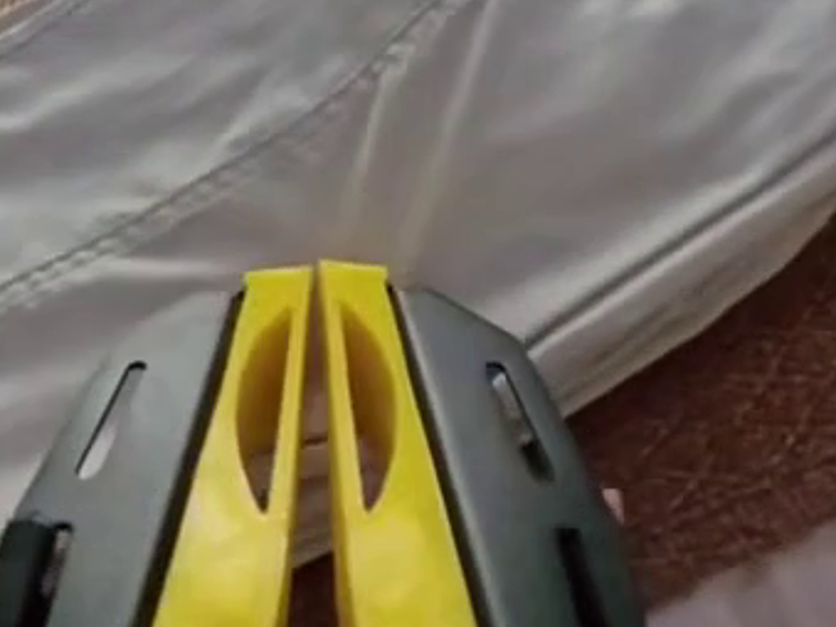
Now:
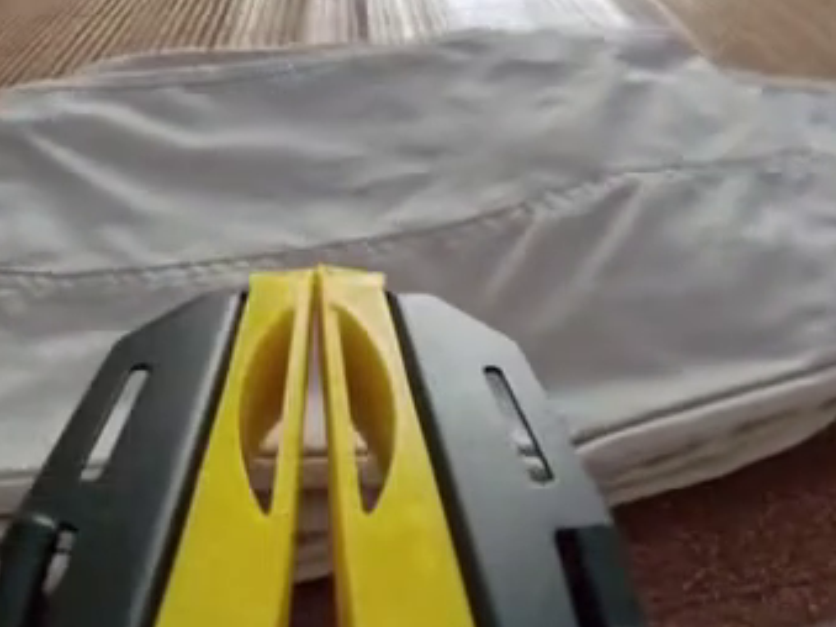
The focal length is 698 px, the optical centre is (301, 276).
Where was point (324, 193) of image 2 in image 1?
[156, 129]
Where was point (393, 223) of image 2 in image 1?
[231, 143]
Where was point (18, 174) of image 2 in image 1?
out of view
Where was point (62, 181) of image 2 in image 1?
out of view
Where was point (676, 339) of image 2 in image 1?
[586, 174]
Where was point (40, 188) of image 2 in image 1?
out of view
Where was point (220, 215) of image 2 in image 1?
[51, 201]
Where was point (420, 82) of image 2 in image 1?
out of view
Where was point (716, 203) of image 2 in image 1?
out of view
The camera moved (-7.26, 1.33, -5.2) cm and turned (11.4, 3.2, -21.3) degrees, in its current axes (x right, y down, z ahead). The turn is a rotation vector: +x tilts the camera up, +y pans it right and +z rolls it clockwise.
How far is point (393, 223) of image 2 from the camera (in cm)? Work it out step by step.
Same point in image 1: (231, 143)
Lens distortion: small
With the camera's turn undone = (231, 143) rotated by (-11.4, -3.2, 21.3) degrees = (221, 257)
Shift in x = 221 - 393 = -172 px
Pixels from centre = 221 - 301 = -80 px
Depth = (focal length * move right - pixels from centre * move ahead) / shift = (698 * (-7.26) - (-80) * (-5.2)) / (-172) = (-5067.48 - 416) / (-172) = -5483.48 / (-172) = 31.9 cm
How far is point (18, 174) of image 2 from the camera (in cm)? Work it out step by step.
Same point in image 1: out of view, so can't triangulate
Depth by eye: about 37.3 cm
